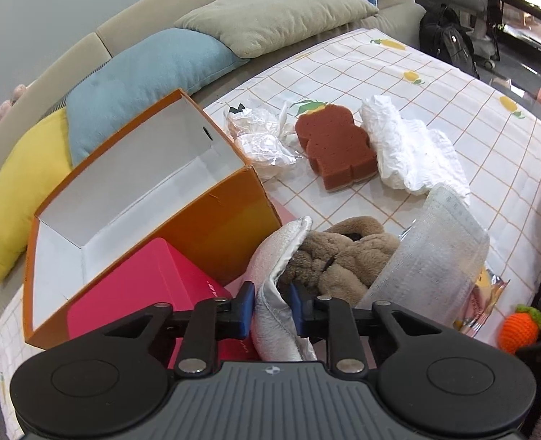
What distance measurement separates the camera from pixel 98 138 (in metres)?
0.435

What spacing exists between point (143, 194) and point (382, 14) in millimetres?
888

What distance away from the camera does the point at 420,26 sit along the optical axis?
2.221ft

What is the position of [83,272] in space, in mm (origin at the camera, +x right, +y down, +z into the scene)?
(-303, 83, 354)

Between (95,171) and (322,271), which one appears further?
(95,171)

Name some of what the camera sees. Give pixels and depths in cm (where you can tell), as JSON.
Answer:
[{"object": "pink box", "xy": [145, 281], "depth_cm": 16.4}, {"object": "white crumpled cloth", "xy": [411, 151], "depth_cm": 26.4}, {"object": "open orange box", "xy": [213, 213], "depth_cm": 20.1}, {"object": "brown sponge", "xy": [336, 145], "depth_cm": 29.5}, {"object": "clear plastic bag", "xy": [260, 137]}, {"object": "silver-grey padded pouch", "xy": [271, 256]}]

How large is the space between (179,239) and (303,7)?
61.2cm

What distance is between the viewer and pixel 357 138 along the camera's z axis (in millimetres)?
289

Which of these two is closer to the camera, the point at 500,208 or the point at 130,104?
the point at 500,208

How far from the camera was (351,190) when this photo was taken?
0.984 feet

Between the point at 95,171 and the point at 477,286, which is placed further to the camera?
the point at 95,171

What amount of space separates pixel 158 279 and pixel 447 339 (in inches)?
6.34

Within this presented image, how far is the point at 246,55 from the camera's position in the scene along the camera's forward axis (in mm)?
493

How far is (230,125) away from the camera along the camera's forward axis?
0.327 m

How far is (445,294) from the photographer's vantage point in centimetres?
14.7

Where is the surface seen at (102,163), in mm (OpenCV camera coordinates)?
(-237, -81, 321)

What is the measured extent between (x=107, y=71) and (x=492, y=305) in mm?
850

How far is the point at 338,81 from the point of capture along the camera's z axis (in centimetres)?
42.4
